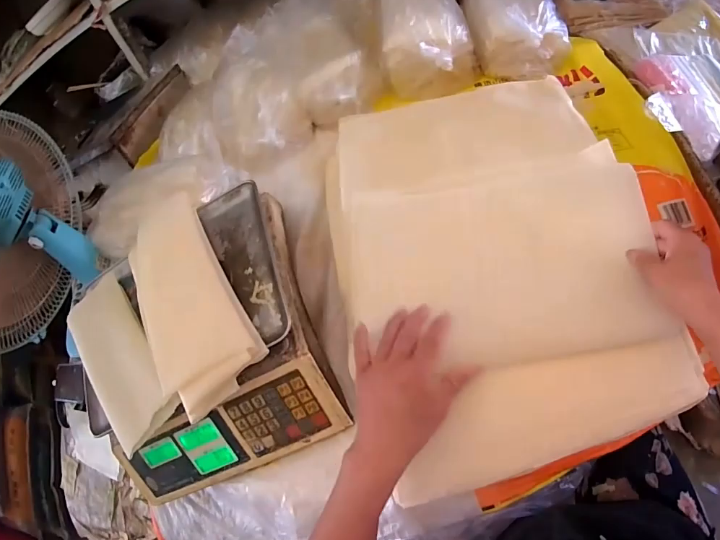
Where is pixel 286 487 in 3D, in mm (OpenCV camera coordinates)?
(-100, 246, 473)

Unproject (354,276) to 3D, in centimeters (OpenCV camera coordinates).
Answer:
(-0.6, 0.7, 50.4)

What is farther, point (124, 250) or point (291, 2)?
point (291, 2)

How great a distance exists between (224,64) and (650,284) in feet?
2.477

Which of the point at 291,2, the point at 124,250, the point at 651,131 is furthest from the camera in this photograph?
the point at 291,2

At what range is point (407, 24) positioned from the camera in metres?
0.592

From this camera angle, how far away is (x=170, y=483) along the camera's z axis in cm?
50.2

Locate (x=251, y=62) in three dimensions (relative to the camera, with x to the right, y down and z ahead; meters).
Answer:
(-0.201, -0.333, 0.670)

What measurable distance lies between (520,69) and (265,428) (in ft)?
2.042

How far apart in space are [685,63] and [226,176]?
744mm

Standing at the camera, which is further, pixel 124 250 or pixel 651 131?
pixel 124 250

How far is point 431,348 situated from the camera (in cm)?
39.0

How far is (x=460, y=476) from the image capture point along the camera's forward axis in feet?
1.237

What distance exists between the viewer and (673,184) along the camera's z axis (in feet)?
1.524

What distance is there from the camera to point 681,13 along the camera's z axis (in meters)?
0.577

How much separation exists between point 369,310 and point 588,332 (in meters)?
0.226

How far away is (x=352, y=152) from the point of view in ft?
1.929

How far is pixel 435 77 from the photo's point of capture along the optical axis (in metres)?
0.646

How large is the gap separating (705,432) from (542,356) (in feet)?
2.163

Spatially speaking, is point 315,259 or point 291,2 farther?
point 291,2

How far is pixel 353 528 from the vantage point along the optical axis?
31.4cm

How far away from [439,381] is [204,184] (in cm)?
44.9

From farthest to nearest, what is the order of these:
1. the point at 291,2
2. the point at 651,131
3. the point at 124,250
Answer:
1. the point at 291,2
2. the point at 124,250
3. the point at 651,131
